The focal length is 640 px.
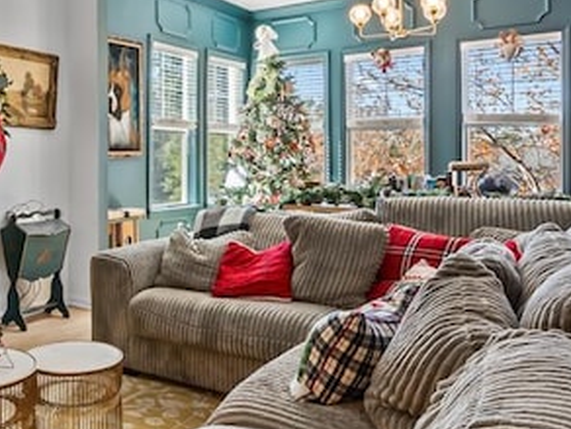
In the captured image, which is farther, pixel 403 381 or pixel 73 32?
pixel 73 32

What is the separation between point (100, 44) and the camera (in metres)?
4.44

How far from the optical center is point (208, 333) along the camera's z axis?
295 centimetres

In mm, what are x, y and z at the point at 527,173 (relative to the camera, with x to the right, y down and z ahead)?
(2087, -386, 5824)

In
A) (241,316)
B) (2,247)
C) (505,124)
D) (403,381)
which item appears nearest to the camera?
(403,381)

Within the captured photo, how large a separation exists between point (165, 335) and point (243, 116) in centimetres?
383

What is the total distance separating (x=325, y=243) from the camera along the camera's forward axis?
308 centimetres

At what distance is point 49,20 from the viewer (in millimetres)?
4444

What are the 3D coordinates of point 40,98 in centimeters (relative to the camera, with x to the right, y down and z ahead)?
(-179, -84, 441)

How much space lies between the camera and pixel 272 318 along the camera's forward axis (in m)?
2.85

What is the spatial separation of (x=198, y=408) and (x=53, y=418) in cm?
63

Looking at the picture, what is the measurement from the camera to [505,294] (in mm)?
1845

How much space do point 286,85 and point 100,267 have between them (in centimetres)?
372

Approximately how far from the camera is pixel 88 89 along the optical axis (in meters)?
4.52

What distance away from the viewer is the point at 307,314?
2.85 meters

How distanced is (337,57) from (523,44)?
1.77m

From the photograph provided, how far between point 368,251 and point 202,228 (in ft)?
3.71

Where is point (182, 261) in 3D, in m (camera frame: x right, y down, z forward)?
(-0.53, 0.23, 3.25)

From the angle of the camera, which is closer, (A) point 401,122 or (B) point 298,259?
(B) point 298,259

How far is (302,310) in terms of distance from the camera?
9.50ft

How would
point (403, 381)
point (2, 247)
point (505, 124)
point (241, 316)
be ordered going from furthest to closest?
1. point (505, 124)
2. point (2, 247)
3. point (241, 316)
4. point (403, 381)

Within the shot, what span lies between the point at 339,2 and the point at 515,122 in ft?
6.85

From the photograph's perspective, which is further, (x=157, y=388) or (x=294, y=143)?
(x=294, y=143)
